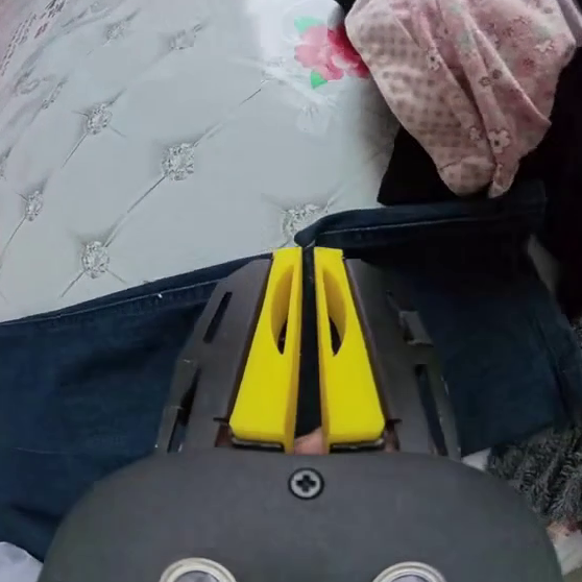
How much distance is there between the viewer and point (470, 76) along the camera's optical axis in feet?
0.340

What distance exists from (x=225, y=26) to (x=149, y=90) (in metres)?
0.102

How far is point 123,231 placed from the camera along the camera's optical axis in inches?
8.98

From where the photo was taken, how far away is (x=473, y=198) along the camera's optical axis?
158mm

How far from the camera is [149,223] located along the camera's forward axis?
225mm

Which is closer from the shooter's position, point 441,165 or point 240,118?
point 441,165

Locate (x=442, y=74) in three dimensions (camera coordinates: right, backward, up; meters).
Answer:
(0.083, -0.117, 0.115)

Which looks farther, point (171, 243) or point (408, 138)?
point (171, 243)

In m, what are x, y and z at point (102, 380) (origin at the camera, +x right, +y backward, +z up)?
(-0.165, -0.223, -0.082)

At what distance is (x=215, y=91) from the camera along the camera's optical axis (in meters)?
0.216

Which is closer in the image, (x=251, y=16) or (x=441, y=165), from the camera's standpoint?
(x=441, y=165)

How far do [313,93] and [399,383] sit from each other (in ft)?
0.767

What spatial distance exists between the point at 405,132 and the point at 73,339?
1.048 feet

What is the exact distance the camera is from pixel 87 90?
0.231 metres

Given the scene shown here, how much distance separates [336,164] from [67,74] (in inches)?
14.18

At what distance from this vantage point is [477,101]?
11.1 cm

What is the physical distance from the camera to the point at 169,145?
0.728ft

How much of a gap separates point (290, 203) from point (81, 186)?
0.210 meters

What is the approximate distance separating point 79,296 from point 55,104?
241 millimetres

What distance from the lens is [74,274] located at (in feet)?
0.771

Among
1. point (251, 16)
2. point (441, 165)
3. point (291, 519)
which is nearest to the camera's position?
point (291, 519)

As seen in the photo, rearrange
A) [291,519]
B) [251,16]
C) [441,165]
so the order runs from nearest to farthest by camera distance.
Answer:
1. [291,519]
2. [441,165]
3. [251,16]

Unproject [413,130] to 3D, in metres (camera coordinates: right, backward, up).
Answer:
(0.077, -0.154, 0.098)
